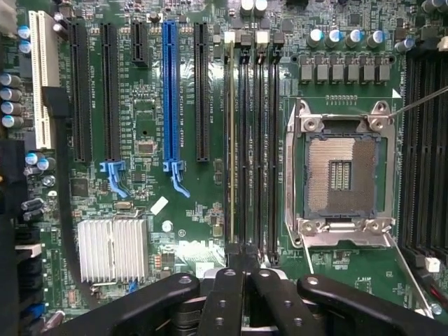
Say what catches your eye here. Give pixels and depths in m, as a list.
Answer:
- motherboard [150,119]: 0.190 m
- ram [231,140]: 0.189 m

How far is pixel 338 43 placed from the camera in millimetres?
186

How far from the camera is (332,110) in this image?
189mm

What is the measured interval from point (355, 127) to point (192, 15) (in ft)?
0.44

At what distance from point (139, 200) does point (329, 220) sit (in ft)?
0.44

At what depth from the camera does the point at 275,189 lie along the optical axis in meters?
0.19

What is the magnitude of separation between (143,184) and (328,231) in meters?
0.13

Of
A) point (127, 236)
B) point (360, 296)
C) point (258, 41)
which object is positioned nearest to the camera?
point (360, 296)

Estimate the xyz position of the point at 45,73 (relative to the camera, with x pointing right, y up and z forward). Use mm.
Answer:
(-113, 62, 173)

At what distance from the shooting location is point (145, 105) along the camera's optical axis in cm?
18.9

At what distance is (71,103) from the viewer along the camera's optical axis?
18.3cm

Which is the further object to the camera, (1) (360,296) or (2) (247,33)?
(2) (247,33)

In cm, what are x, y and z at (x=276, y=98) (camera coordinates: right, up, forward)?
(3.6, 4.9, 18.6)

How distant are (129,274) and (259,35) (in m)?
0.18

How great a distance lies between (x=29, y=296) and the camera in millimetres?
188

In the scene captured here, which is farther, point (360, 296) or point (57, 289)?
point (57, 289)

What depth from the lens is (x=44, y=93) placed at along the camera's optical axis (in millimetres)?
164

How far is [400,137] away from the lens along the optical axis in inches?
7.54
